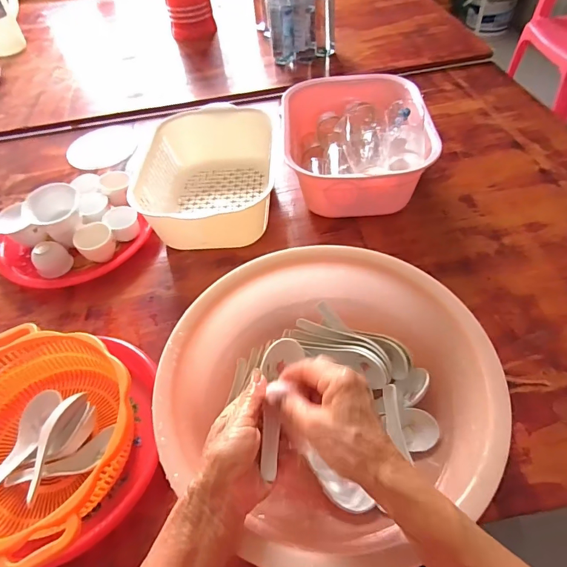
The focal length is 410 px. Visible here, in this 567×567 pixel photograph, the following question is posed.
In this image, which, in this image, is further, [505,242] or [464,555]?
[505,242]

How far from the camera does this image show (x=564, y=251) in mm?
593

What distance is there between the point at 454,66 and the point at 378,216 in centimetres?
57.4

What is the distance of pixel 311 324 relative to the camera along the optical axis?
0.506 metres

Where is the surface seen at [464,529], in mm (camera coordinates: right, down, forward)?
(115, 157, 260)

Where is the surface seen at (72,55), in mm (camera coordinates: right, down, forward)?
(-601, -649, 1164)

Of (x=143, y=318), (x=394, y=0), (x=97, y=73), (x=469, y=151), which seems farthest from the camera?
(x=394, y=0)

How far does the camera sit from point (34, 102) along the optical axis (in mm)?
1004

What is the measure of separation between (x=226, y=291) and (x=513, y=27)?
2384mm

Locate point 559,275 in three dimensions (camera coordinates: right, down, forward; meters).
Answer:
(0.378, -0.011, 0.560)

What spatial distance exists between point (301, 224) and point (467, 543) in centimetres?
56.9

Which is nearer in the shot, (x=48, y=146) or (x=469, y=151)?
(x=469, y=151)

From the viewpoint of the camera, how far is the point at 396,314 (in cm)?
50.3

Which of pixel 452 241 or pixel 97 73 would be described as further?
pixel 97 73

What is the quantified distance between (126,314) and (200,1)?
964 millimetres

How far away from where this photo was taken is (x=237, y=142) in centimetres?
75.9

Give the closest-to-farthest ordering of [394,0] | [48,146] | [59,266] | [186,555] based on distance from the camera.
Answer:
[186,555], [59,266], [48,146], [394,0]

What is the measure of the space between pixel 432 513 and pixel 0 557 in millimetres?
354

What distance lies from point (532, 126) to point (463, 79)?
0.231 meters

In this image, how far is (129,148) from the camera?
2.944 ft

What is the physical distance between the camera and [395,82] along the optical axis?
0.698m

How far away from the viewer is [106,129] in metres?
0.918

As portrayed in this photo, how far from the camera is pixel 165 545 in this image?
0.290 metres
